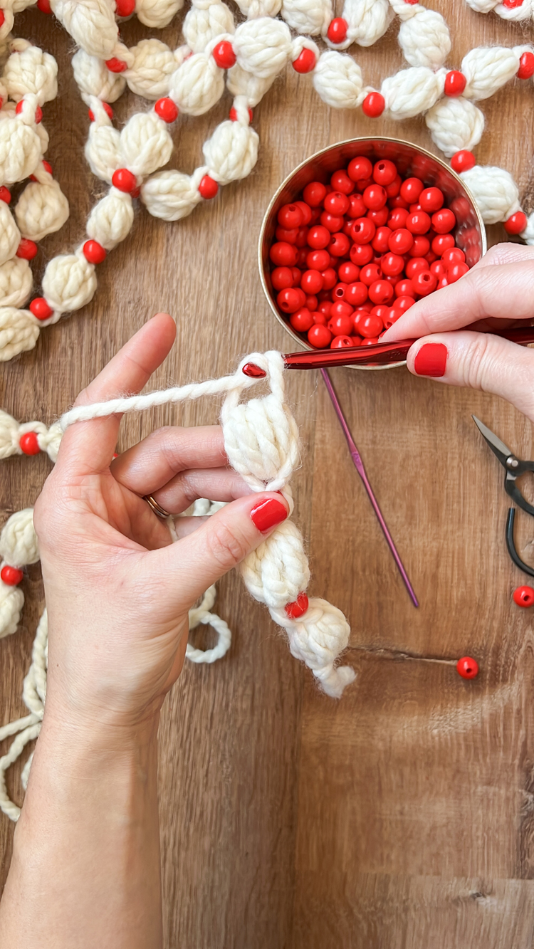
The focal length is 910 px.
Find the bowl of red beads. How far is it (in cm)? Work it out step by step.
Location: (363, 240)
Opposite edges: (270, 307), (456, 176)
Size in pixels = sqrt((456 - 270)^2 + (307 - 176)^2) = 228 px
Actual size ≈ 12.5 cm
Distance = focal length * actual size / size in pixels = 910 * 12.5 / 228 = 49.9 cm
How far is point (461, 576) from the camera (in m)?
0.505
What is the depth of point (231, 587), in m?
0.503
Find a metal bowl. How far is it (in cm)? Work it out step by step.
Location: (406, 168)
Opposite edges: (262, 227), (461, 181)
Size in pixels = sqrt((461 - 262)^2 + (227 - 181)^2) = 204 px
Actual size ≈ 10.9 cm
Distance = focal length * actual size / size in pixels = 910 * 10.9 / 204 = 48.6 cm
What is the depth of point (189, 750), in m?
0.499
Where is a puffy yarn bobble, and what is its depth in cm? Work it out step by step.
Location: (320, 643)
Opposite edges: (305, 611), (342, 692)
Size in pixels = sqrt((342 - 305)^2 + (692 - 611)^2) = 89 px
Actual size ≈ 4.0 cm
Distance = focal length * actual size / size in pixels = 910 * 4.0 / 89 = 40.9 cm
